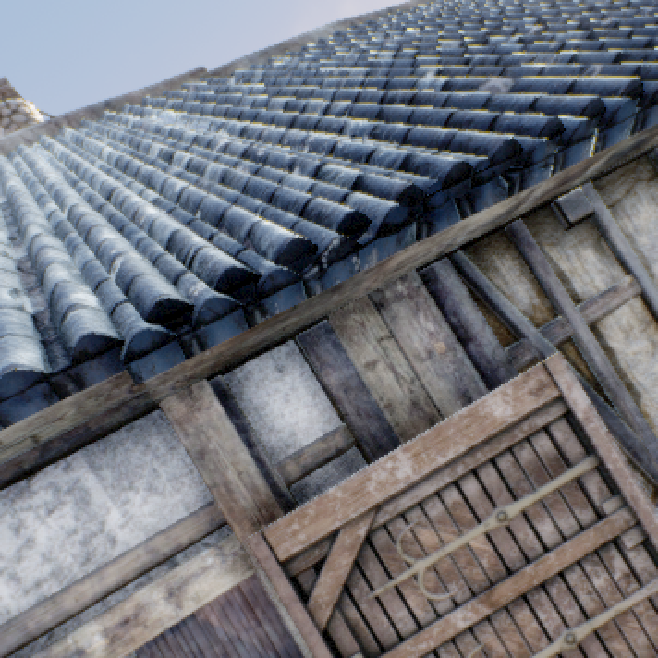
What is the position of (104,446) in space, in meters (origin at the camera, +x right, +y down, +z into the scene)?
(-0.75, 0.40, 1.99)

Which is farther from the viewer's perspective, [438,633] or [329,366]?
[329,366]

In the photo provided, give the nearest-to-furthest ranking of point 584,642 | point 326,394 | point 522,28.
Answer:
1. point 584,642
2. point 326,394
3. point 522,28

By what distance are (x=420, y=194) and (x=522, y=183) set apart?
0.39 meters

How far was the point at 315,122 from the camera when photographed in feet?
9.35

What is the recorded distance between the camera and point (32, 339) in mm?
1611

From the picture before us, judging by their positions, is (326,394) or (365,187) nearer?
(365,187)

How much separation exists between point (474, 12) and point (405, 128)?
330 cm

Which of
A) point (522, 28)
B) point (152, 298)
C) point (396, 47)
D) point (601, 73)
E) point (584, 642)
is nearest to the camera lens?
point (152, 298)

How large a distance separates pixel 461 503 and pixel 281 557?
23.9 inches

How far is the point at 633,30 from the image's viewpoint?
113 inches

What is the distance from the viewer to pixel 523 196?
2.10m

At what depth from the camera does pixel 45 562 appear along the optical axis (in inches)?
72.9

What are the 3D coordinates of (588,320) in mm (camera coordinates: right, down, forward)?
(1099, -27, 2467)

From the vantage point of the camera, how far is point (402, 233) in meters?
1.74

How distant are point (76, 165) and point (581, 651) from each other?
11.4 ft

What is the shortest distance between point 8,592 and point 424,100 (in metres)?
2.44

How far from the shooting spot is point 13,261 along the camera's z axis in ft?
7.80

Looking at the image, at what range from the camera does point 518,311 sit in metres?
2.41

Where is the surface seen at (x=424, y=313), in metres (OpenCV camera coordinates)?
(0.38, -0.05, 2.34)

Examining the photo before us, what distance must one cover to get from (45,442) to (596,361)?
2.07m

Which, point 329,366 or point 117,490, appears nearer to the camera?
point 117,490

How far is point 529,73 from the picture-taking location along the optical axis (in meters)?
2.74
